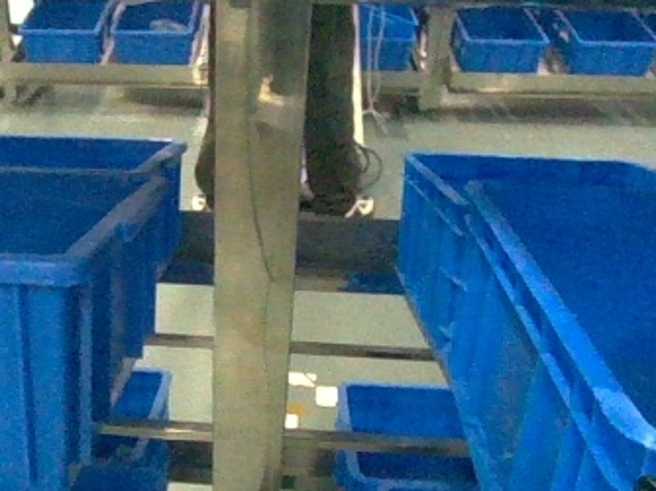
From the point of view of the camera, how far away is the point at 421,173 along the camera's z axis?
0.905 metres

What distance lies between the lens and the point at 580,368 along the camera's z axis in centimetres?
39.1

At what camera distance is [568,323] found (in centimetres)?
44.1

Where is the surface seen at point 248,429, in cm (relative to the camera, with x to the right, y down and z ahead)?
(-4.2, 9.7, 41.4)

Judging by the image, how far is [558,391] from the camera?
0.425m

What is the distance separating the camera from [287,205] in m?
0.364

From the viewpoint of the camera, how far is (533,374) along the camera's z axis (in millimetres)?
479

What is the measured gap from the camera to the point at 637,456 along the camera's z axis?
332 mm

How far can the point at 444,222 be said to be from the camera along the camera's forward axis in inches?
30.64

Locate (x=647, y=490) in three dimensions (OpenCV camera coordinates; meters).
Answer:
(0.038, 0.030, 0.099)

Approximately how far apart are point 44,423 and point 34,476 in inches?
1.60

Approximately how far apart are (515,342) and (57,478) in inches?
12.31

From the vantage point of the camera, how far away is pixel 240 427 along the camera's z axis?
16.28 inches

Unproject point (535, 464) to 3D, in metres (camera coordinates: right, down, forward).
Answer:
(0.115, 0.123, 0.453)
